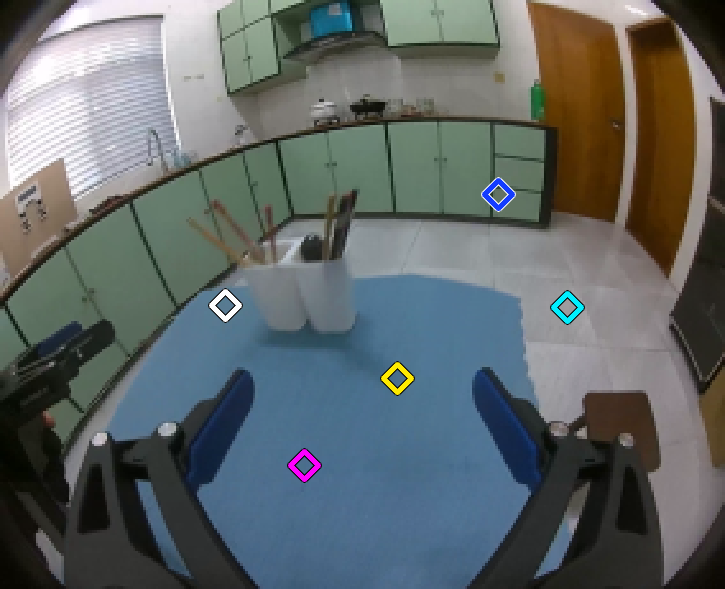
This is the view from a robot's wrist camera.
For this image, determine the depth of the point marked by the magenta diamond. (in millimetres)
About 240 mm.
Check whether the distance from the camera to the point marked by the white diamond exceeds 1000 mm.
No.
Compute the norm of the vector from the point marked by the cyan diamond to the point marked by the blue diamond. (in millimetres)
About 977 mm.
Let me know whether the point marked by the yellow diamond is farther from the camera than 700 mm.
No.
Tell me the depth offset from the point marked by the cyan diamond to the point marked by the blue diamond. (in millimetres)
About 619 mm.
